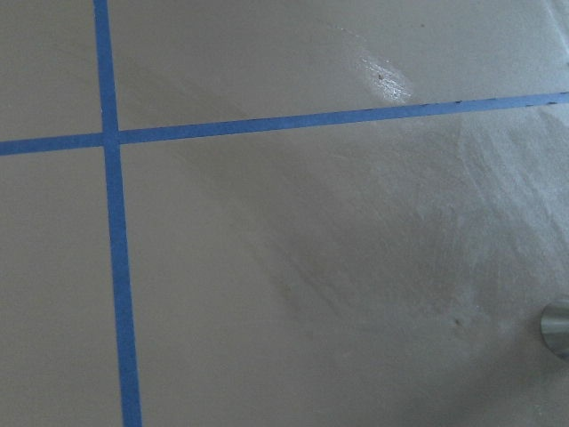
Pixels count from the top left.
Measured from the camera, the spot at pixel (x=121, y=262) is 10 inches away.
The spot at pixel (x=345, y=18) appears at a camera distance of 13 inches.
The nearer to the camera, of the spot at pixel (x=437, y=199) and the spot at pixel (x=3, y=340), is the spot at pixel (x=3, y=340).
